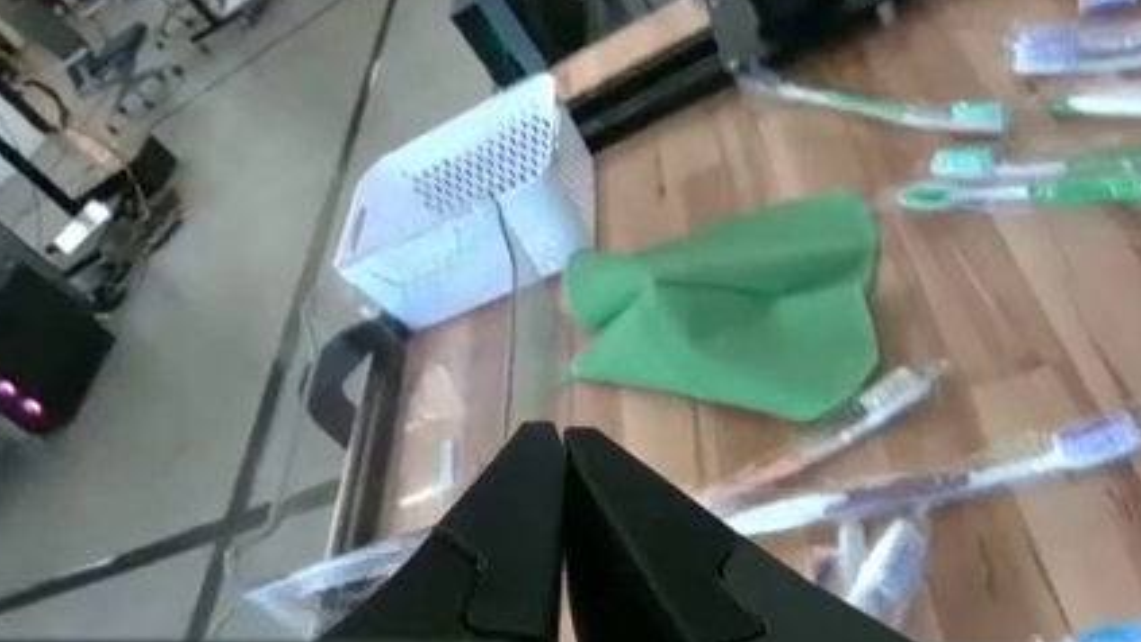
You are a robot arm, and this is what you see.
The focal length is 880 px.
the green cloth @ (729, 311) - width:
0.192 metres
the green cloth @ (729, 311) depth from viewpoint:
0.512 metres
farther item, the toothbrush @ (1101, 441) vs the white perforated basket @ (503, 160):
the white perforated basket
